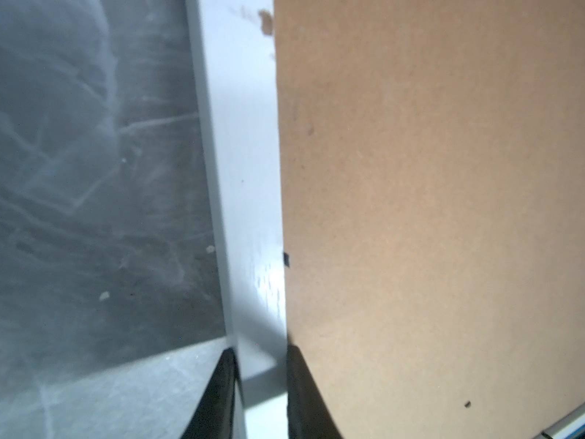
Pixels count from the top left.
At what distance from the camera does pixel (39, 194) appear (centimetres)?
6.4 cm
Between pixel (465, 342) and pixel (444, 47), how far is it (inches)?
5.4 in
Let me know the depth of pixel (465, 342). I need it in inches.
5.7 in
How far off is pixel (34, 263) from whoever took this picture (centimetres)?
6.7 cm
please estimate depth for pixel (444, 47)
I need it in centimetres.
8.6 cm
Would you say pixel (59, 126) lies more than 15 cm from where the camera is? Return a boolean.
false
